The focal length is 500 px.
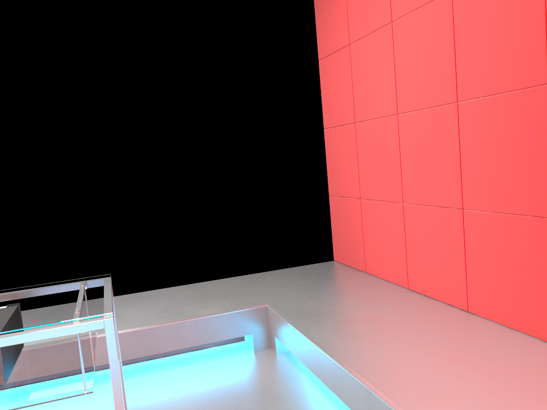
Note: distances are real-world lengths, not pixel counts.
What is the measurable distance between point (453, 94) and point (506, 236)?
700mm

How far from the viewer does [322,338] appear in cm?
222

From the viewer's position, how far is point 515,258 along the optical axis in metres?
2.07

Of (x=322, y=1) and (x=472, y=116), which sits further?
(x=322, y=1)

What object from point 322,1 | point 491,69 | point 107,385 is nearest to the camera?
point 491,69

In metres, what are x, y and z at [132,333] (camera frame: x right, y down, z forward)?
(-0.73, 0.66, 2.57)

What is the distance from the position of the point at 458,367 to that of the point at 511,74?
3.80 feet

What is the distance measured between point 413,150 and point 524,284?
93cm

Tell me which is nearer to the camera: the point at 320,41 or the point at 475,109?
the point at 475,109

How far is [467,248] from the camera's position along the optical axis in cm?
235

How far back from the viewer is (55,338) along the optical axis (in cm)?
255

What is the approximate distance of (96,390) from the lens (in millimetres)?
2476

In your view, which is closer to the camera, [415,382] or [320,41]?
[415,382]

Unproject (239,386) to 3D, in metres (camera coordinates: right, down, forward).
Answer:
(-0.16, 0.87, 2.38)

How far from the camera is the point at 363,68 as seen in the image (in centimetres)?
306

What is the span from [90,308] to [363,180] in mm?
2168

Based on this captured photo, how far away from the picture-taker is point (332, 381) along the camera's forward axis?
2.01 meters

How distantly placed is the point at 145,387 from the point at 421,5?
2332mm

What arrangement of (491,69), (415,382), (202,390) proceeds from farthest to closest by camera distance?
1. (202,390)
2. (491,69)
3. (415,382)

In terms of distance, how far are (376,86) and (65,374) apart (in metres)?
2.26

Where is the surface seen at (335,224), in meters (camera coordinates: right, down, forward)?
(0.46, 0.15, 3.70)

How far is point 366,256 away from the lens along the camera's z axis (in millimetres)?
3307

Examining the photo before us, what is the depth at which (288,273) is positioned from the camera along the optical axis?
11.5ft
